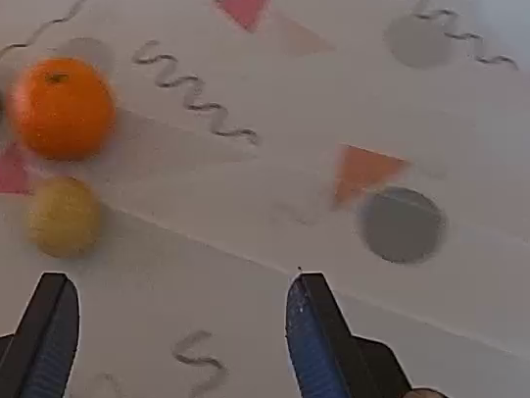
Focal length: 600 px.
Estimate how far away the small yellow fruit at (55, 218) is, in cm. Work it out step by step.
Physical span ≈ 2.6 cm
Endpoints: (25, 218), (101, 218)
Span in pixels = 101 - 25 = 76 px
Distance from the camera = focal length × physical span / span in pixels = 600 × 2.6 / 76 = 20.5 cm
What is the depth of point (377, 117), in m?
0.23
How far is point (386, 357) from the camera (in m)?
0.09
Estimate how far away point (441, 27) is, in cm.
24.6
